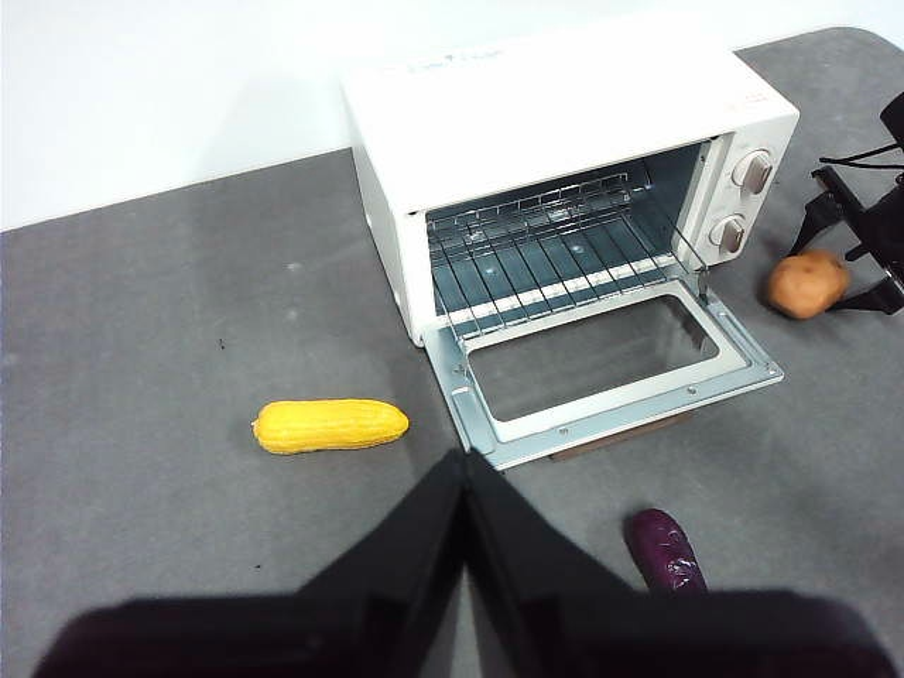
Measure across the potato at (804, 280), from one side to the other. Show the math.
Actual span: about 6.4 cm
Opposite edges: (789, 257), (824, 310)
Span in the image = sqrt((824 - 789)^2 + (310 - 257)^2) = 64 px
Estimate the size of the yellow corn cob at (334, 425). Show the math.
Actual span: about 13.7 cm
Opposite edges: (252, 428), (407, 423)
Span in the image = sqrt((407 - 252)^2 + (428 - 423)^2) = 155 px
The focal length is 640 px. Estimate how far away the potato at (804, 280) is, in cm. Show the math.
Distance from the camera = focal length * actual span / span in the image = 640 * 6.4 / 64 = 64.0 cm
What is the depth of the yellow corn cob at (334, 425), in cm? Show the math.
Distance from the camera = focal length * actual span / span in the image = 640 * 13.7 / 155 = 56.6 cm
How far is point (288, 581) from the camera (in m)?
0.521
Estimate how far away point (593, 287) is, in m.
0.652
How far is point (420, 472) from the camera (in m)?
0.576
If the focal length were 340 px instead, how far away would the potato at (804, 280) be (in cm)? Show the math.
Distance from the camera = focal length * actual span / span in the image = 340 * 6.4 / 64 = 34.0 cm
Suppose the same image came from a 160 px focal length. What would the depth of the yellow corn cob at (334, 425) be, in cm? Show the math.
Distance from the camera = focal length * actual span / span in the image = 160 * 13.7 / 155 = 14.1 cm
